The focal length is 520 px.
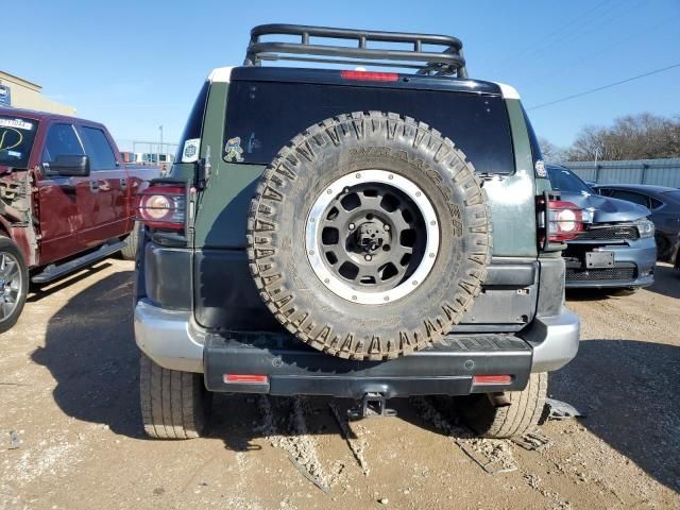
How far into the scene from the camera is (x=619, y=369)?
167 inches

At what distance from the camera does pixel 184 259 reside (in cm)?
230

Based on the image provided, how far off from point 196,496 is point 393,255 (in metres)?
1.47

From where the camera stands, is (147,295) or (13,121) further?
(13,121)

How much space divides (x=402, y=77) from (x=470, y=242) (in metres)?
1.01

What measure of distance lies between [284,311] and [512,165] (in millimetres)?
1370

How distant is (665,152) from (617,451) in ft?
150

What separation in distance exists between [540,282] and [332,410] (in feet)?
5.22

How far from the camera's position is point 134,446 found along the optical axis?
2824 mm

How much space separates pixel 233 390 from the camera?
2275 millimetres

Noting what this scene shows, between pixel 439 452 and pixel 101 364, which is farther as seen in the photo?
pixel 101 364

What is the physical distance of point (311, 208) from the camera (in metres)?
2.10

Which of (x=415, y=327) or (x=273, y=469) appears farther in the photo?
(x=273, y=469)

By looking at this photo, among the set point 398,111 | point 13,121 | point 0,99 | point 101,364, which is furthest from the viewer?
point 0,99

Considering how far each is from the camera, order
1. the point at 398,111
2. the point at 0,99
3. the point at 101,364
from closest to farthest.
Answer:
the point at 398,111 → the point at 101,364 → the point at 0,99

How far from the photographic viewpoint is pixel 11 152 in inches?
198

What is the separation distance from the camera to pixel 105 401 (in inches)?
131

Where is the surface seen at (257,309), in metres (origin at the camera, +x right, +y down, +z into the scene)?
(-0.37, 0.25, 2.34)

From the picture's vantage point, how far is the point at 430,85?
2.63 metres

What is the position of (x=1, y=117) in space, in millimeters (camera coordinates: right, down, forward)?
(-3405, -1384, 5203)

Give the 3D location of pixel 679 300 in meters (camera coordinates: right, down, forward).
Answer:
(4.56, 0.61, 6.95)

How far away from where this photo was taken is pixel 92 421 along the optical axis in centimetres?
309

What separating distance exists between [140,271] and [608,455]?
274 centimetres
